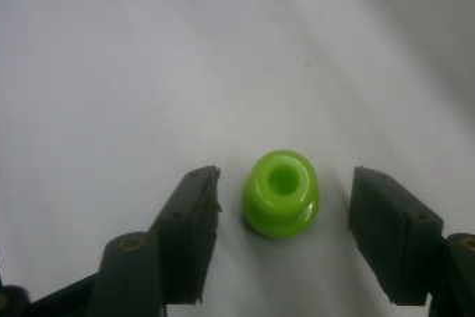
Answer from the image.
To fit around the small green plastic fitting at column 280, row 193, the fingers should spread 2.4 cm.
